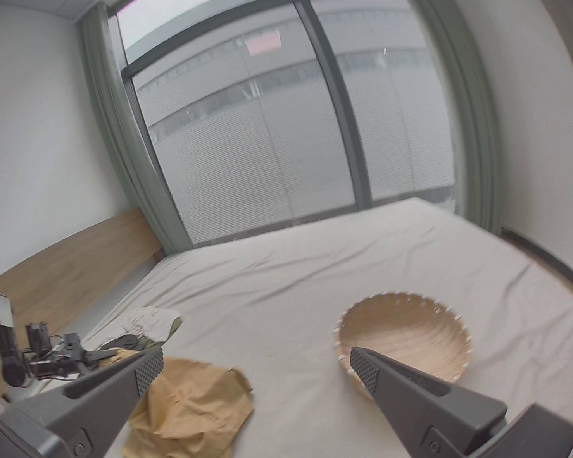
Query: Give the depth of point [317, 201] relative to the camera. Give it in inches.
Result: It's about 57.2 inches away.
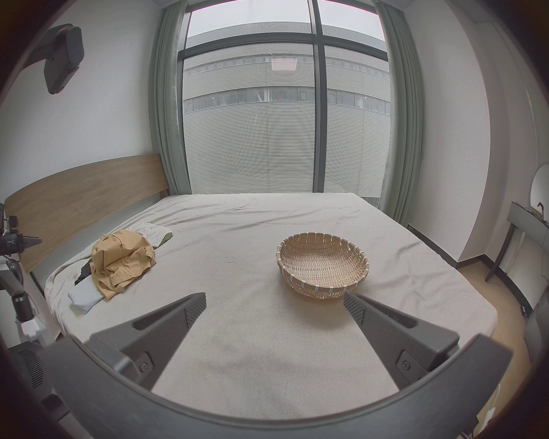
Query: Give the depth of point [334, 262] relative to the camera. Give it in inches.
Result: It's about 19.0 inches away.
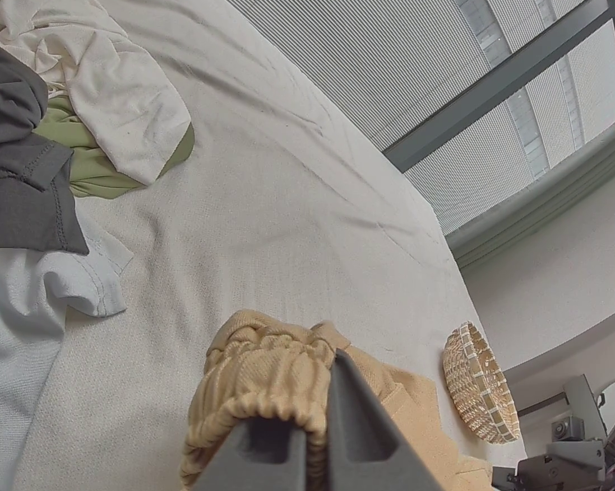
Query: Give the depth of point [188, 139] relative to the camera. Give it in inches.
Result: It's about 12.3 inches away.
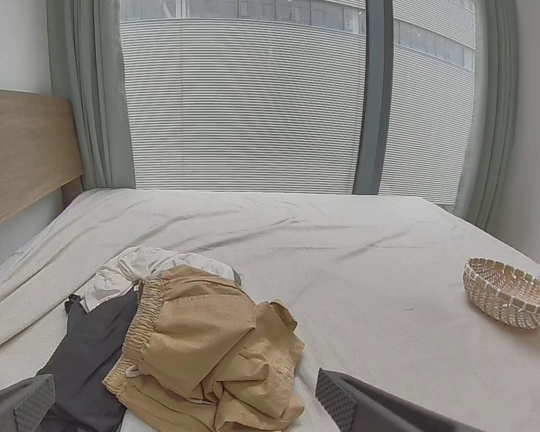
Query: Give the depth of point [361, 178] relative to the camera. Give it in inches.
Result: It's about 68.7 inches away.
